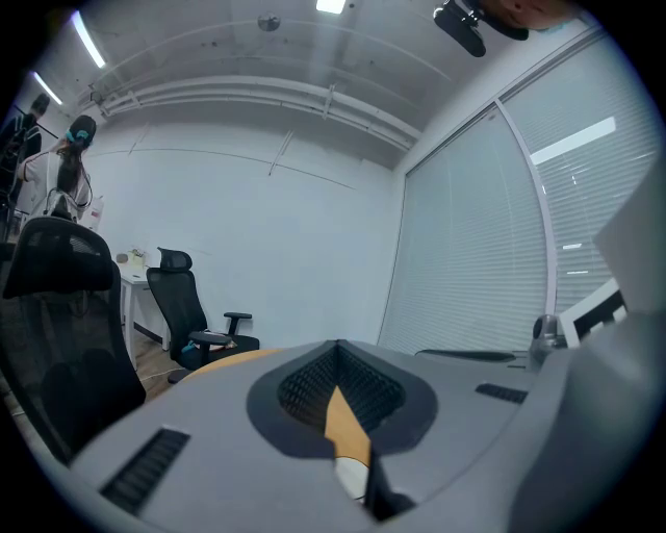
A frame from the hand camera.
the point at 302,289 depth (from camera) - 4.6 feet
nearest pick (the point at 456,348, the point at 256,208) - the point at 456,348
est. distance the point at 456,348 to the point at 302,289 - 3.9 feet
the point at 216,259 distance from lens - 4.0 feet
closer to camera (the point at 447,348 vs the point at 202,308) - the point at 447,348
